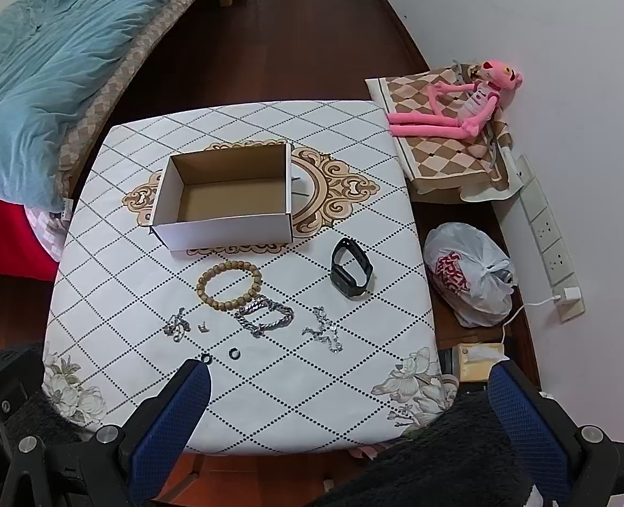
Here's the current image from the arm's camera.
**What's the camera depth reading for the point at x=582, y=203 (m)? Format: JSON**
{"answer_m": 0.527}

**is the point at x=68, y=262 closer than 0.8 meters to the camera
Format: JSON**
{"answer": true}

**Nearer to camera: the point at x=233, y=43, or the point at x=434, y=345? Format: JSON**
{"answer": "point at x=434, y=345"}

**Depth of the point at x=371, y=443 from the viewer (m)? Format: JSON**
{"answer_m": 0.336}

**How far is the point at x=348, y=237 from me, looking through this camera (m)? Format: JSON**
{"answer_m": 0.434}

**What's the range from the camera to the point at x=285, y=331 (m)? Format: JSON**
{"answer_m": 0.395}

